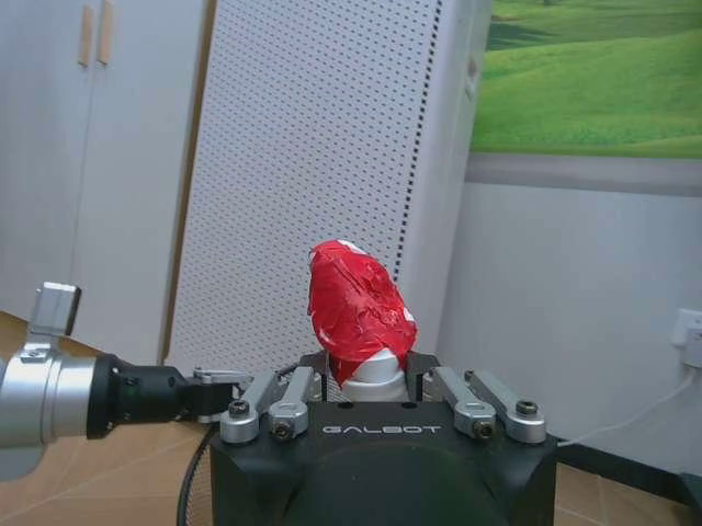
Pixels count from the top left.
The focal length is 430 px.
<question>Let me know the depth of pixel (624,438). In millimeters, please. A rough figure will do.</question>
<answer>about 1020 millimetres</answer>
<question>depth of pixel (670,45)
In millimeters, please. A rough figure will do.</question>
<answer>about 987 millimetres</answer>
<question>distance from pixel (134,495) to pixel (624,438), in millimeters? A rough figure will do.</question>
<answer>about 1071 millimetres</answer>
<question>Straight-line distance, pixel (700,350) to pixel (213,88), in millimeters? A rough figure will do.</question>
<answer>about 1213 millimetres</answer>
<question>If I drew a straight line from pixel (670,45) to pixel (154,39), how long would it be, in millimeters? A rough figure will do.</question>
<answer>about 1239 millimetres</answer>
